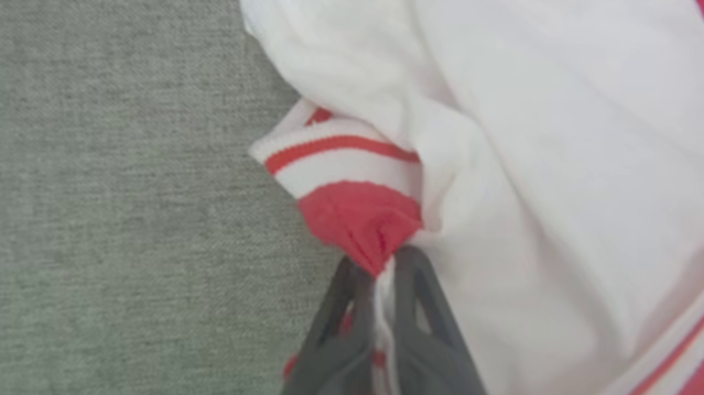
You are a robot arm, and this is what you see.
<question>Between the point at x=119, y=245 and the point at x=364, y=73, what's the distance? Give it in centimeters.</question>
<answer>My estimate is 7.2 centimeters.</answer>
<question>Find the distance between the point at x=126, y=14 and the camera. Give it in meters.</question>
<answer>Roughly 0.144 meters.</answer>
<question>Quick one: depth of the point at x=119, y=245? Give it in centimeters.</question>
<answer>The point at x=119, y=245 sits about 13.6 centimeters away.</answer>
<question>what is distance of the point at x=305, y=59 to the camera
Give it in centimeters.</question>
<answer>Estimated at 12.6 centimeters.</answer>
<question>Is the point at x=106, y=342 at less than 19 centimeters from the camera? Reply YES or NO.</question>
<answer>YES</answer>
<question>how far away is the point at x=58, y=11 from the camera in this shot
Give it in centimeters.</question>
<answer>About 14.3 centimeters.</answer>
